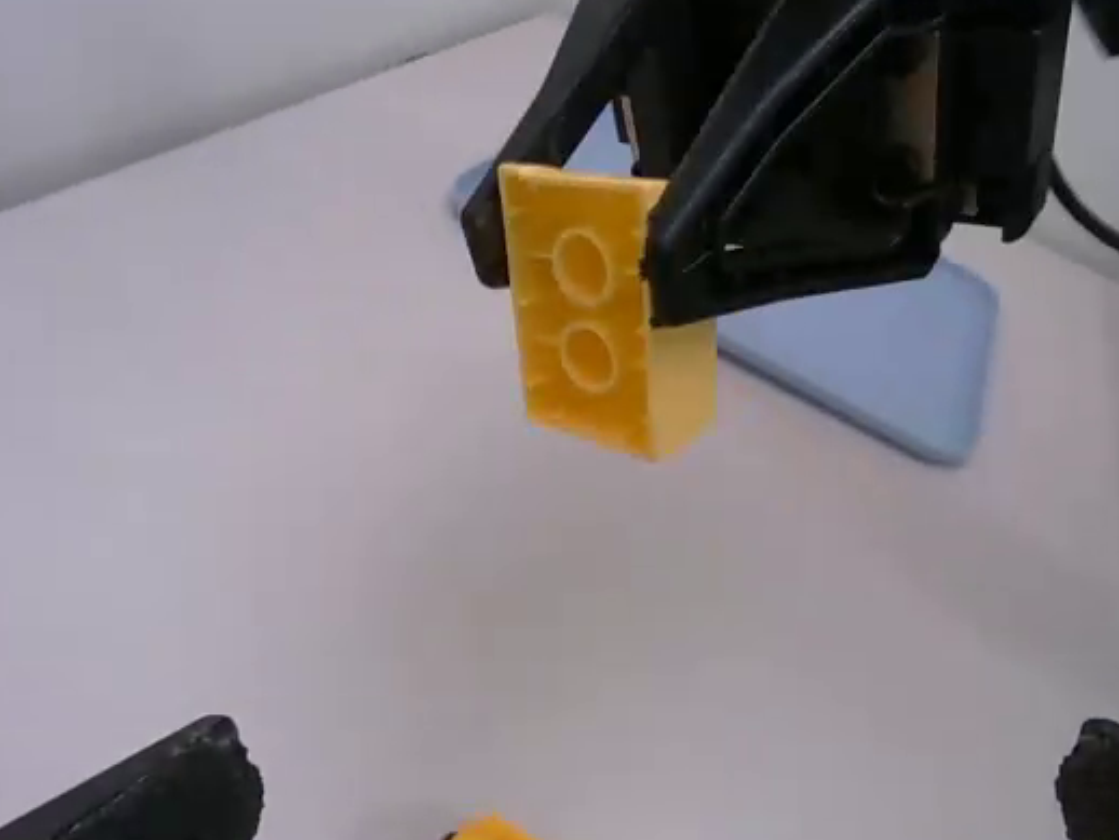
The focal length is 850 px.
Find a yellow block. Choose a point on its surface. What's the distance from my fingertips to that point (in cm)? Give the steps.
Where the fingertips would meet: pixel (653, 767), depth: about 9.5 cm
Yellow block: pixel (588, 329), depth: about 13.2 cm
Ahead = object depth - fingertip depth = 13.2 - 9.5 = 3.7 cm
Right of the fingertips: about -1.0 cm
Down from the fingertips: about -5.5 cm
Straight-line distance = sqrt(ahead^2 + right^2 + down^2) = sqrt(3.7^2 + (-1.0)^2 + (-5.5)^2) = 6.7 cm
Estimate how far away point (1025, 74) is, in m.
0.153
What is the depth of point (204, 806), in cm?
8.5
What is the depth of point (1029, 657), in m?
0.429
